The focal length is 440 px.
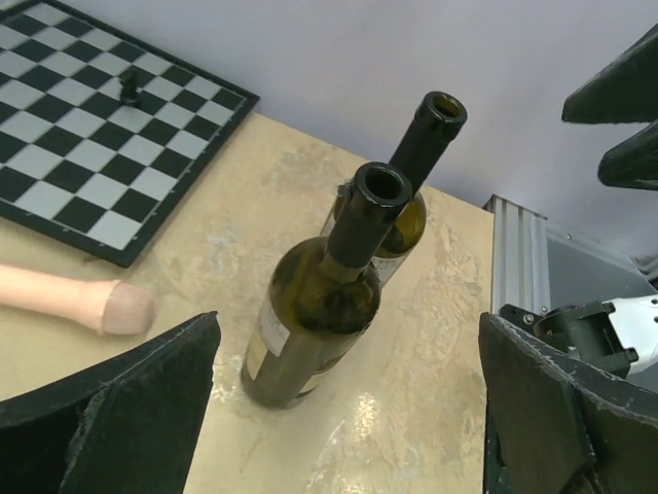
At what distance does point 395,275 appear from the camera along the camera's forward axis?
54.8 cm

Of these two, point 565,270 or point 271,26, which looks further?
point 565,270

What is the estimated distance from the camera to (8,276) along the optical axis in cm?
39.6

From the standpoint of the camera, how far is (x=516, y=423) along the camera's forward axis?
107 millimetres

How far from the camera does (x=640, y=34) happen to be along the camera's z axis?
0.455m

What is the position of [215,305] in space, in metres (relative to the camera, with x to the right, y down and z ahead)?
(-0.115, 0.060, 0.466)

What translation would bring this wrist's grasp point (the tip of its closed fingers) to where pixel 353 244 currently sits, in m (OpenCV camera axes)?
(0.006, -0.027, 0.082)

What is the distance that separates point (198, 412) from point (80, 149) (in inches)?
18.10

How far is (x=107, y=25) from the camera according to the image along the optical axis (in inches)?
24.70

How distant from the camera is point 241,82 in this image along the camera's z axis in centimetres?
64.4

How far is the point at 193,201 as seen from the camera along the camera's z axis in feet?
1.741

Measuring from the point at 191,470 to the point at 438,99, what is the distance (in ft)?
1.153

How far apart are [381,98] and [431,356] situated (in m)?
0.349

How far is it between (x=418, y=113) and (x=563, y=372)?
205mm

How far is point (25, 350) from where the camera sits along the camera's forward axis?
400mm

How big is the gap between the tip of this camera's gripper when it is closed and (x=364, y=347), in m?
0.347

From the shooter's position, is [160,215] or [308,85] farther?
[308,85]

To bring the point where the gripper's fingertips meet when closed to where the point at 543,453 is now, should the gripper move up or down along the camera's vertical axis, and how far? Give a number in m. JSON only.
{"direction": "down", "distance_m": 0.019}

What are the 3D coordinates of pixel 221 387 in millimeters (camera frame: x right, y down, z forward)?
(-100, 131, 423)

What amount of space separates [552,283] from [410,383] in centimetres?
28.7

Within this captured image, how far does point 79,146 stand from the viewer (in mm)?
503

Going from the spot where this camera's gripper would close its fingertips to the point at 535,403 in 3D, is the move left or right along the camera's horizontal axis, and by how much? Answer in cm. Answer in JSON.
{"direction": "right", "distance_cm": 4.0}

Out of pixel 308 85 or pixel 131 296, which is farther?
pixel 308 85

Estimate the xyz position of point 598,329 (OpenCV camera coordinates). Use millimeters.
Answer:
(253, 77, 388)

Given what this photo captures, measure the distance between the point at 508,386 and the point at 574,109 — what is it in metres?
0.162

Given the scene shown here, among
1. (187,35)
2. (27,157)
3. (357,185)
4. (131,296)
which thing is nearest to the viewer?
(357,185)

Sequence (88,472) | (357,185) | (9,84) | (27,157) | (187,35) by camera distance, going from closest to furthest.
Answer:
(88,472)
(357,185)
(27,157)
(9,84)
(187,35)
